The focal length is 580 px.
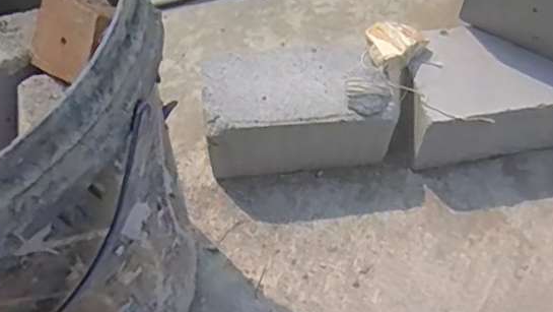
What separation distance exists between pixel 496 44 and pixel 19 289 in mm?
539

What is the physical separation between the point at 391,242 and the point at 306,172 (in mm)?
124

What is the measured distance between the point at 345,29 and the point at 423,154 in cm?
23.7

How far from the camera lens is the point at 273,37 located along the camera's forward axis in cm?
77.9

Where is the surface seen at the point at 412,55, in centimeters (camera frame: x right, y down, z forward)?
(14.5, -10.7, 61.9)

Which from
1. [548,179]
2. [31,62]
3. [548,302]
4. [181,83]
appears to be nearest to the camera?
[31,62]

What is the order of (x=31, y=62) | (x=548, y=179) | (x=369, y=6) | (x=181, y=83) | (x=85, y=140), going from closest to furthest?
(x=85, y=140) → (x=31, y=62) → (x=548, y=179) → (x=181, y=83) → (x=369, y=6)

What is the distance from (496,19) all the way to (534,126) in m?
0.122

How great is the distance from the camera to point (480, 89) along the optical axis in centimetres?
60.9

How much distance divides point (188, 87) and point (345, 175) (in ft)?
0.750

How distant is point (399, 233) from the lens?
2.066ft

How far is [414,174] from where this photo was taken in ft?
2.205

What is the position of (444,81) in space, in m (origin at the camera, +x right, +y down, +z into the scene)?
(0.178, -0.078, 0.613)

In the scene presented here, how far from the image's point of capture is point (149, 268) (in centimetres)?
43.7

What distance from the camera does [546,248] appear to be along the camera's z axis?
61.9 cm

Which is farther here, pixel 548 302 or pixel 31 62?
pixel 548 302

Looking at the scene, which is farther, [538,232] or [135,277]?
[538,232]

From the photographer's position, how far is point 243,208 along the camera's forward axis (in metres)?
0.652

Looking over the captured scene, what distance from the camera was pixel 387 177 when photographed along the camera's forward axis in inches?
26.30

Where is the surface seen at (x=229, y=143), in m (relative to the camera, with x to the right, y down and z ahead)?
(-0.048, -0.012, 0.602)

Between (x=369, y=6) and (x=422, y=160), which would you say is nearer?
(x=422, y=160)

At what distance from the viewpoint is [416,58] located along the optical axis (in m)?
0.622

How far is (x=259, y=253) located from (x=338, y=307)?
10.1 cm
